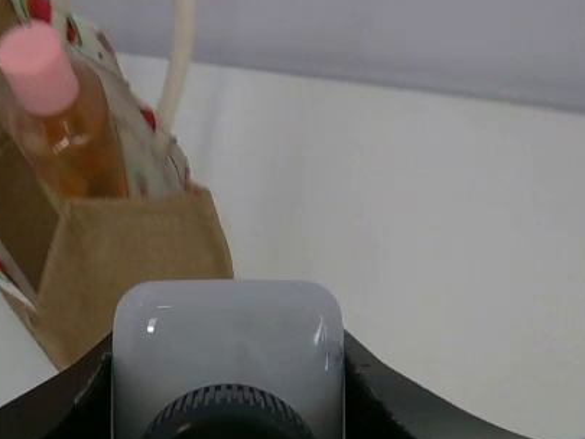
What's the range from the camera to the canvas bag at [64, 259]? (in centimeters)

The depth is 27.1 centimeters.

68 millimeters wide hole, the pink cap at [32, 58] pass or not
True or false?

True

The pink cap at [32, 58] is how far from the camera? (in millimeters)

266 millimeters, roughly.

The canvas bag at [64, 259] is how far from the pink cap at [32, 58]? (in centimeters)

roughly 9.6 centimeters

